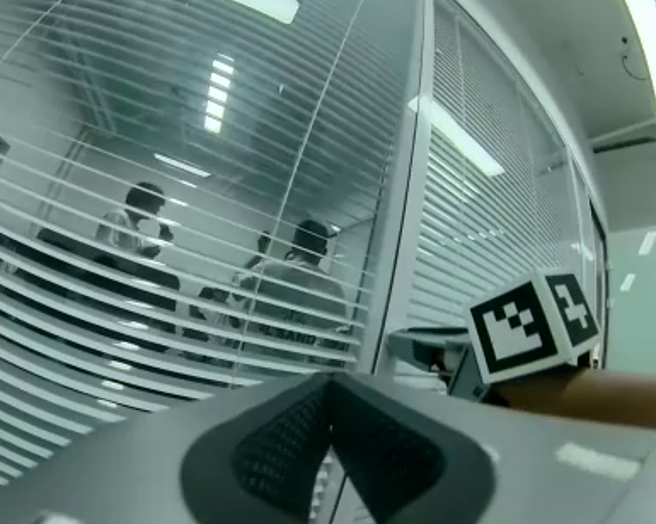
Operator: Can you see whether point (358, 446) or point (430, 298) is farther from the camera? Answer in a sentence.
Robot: Point (430, 298) is more distant.
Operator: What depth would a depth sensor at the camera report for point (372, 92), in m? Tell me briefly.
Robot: Maybe 0.38 meters.
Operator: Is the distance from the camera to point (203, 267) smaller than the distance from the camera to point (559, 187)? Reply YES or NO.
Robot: YES
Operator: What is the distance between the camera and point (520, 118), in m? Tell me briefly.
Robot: Around 0.73 meters.
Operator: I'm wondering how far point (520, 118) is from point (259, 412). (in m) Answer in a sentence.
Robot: My estimate is 1.14 meters.
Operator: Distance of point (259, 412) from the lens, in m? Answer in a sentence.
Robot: Point (259, 412) sits about 0.07 meters away.
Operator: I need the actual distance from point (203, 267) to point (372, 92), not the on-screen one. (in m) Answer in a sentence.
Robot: It's about 0.38 meters.
